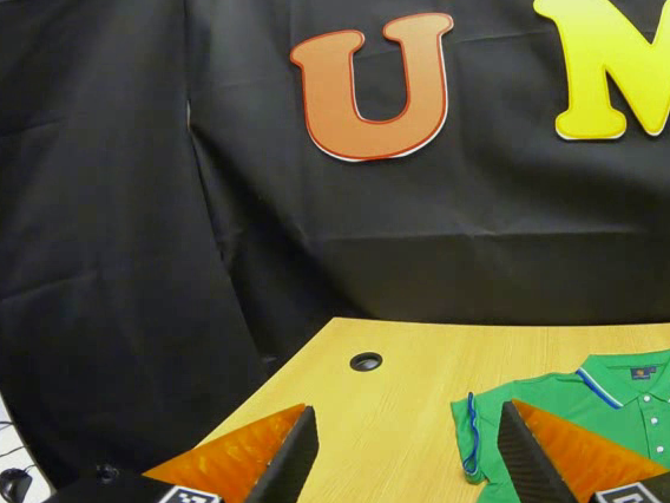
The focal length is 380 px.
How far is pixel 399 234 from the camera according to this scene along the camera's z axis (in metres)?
0.643

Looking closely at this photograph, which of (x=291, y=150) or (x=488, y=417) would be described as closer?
(x=488, y=417)

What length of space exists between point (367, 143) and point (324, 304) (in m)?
0.374

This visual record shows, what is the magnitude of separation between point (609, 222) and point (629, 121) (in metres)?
0.187

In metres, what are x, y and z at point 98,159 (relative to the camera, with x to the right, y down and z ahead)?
(-0.461, -0.192, 0.597)

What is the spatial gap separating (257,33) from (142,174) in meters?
0.407

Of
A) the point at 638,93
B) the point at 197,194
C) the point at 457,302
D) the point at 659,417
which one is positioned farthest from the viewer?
the point at 197,194

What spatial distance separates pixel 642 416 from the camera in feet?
0.940

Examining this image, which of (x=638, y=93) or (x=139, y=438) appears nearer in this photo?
(x=638, y=93)

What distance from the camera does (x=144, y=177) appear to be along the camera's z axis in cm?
66.9

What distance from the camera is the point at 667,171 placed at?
387 mm

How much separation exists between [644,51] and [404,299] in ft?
2.147

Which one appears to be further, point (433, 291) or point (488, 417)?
point (433, 291)

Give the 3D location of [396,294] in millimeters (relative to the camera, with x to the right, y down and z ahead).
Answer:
(113, 91, 685)

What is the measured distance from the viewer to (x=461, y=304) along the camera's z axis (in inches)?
24.55

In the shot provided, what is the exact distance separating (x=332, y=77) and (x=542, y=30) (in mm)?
388

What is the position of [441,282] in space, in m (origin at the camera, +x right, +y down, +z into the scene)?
(0.184, 0.062, 0.631)

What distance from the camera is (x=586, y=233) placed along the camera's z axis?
1.578ft

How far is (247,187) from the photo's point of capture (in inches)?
29.01

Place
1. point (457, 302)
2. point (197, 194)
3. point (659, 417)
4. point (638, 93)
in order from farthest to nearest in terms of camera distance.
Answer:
point (197, 194), point (457, 302), point (638, 93), point (659, 417)

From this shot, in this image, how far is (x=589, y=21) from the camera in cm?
39.0

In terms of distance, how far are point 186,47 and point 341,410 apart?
876 mm

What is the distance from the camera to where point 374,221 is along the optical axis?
0.661 meters
